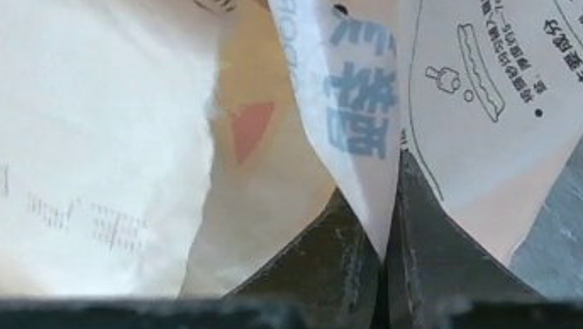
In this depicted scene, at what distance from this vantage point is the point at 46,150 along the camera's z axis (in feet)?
0.370

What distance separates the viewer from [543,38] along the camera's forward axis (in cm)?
16.9

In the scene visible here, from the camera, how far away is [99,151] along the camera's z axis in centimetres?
11.1

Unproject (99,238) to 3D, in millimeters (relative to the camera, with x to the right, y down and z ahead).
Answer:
(-28, 11, 116)

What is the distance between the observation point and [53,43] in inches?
4.18

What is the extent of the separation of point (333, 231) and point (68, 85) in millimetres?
43

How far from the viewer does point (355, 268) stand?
8.9 centimetres

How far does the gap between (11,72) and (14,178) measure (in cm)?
1.7

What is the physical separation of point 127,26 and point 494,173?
0.094 meters

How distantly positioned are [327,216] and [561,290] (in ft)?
0.817

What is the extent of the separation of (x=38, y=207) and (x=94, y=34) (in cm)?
2.9

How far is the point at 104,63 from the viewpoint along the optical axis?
106 millimetres

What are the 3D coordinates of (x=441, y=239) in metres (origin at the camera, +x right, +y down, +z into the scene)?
(0.020, 0.010, 0.096)

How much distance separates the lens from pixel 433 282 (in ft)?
0.272

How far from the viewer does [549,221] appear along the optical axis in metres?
0.310

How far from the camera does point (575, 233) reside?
308 millimetres

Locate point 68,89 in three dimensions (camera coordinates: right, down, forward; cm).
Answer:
(-3.1, -1.1, 10.8)

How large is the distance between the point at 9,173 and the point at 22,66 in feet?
0.057
